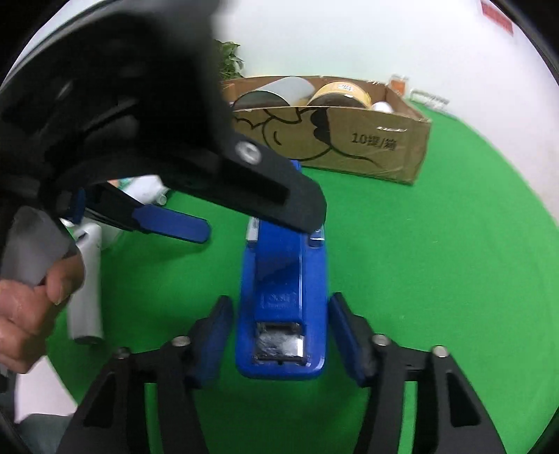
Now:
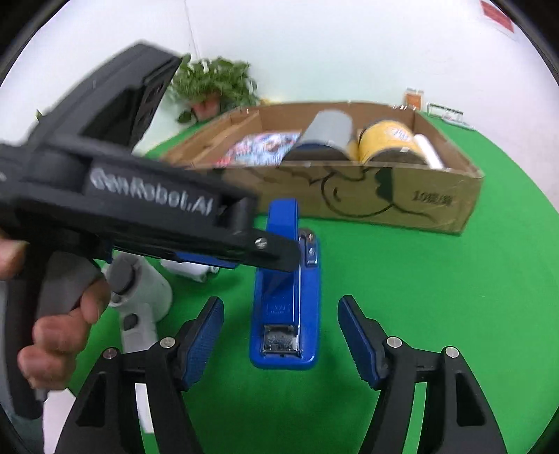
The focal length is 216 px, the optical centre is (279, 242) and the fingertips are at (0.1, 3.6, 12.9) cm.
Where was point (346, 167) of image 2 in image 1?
[282, 109]
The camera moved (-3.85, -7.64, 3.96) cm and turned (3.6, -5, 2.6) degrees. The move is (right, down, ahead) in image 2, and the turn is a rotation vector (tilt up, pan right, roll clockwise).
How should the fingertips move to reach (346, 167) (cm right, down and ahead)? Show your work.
In image 1: (282, 109)
Lens distortion: too large to triangulate
Estimated depth ≈ 16.5 cm
Right of the camera ≈ 5.5 cm
Down from the camera ≈ -6.2 cm
Offset = (right, down, depth) − fingertips = (5.5, -6.2, 16.5) − (0.1, 3.6, 12.9) = (5.4, -9.8, 3.6) cm
Is that point where the fingertips would close? no
